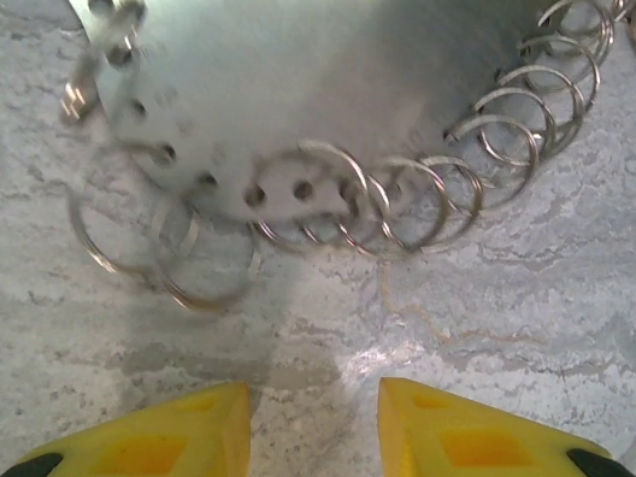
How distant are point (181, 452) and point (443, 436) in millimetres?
38

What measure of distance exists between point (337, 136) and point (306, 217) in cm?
1.9

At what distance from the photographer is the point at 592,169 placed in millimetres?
131

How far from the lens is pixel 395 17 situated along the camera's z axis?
0.342 feet

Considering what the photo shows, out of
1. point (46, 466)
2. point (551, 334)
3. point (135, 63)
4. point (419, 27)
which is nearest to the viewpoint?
point (46, 466)

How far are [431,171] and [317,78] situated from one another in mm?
34

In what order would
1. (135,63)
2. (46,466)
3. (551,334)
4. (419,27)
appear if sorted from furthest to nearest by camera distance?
1. (551,334)
2. (419,27)
3. (135,63)
4. (46,466)

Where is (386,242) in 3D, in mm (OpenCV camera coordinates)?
(15, 1, 106)

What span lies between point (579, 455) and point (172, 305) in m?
0.069

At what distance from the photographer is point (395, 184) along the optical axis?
10.6 centimetres

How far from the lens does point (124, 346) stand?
8.5 centimetres

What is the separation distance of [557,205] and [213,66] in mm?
94

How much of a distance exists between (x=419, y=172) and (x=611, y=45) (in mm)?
75

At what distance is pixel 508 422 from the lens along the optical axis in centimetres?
7.2

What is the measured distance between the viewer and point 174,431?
7.1 cm

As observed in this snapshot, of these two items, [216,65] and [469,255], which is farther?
[469,255]

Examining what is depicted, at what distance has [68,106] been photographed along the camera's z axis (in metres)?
0.080

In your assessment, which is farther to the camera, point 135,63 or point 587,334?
point 587,334

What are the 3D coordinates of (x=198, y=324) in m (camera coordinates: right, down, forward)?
(-0.023, 0.016, 0.090)

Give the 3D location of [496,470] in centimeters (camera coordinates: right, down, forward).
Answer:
(2.3, 2.9, 6.1)

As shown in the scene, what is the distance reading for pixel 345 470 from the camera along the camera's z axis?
0.341ft

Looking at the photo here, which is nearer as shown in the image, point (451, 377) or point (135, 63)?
point (135, 63)

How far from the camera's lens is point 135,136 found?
84mm
